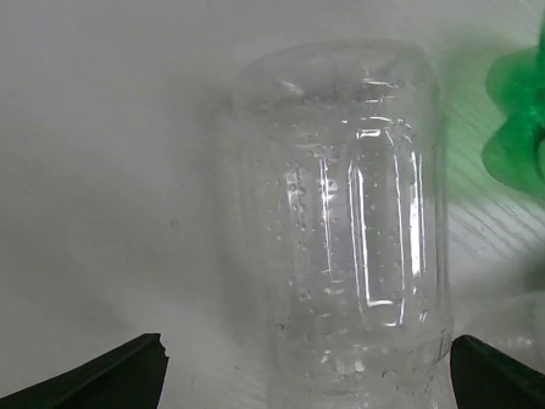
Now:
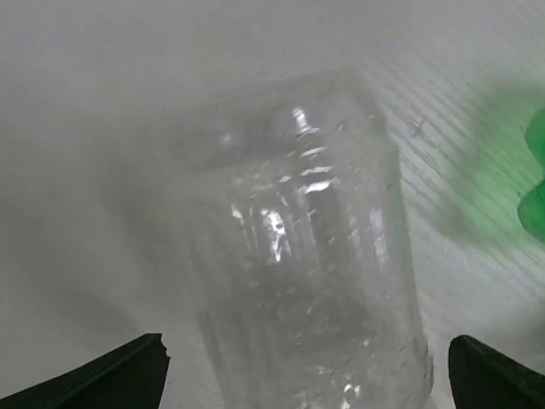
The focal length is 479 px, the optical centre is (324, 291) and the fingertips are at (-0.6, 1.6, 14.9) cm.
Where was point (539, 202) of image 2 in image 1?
[501, 147]
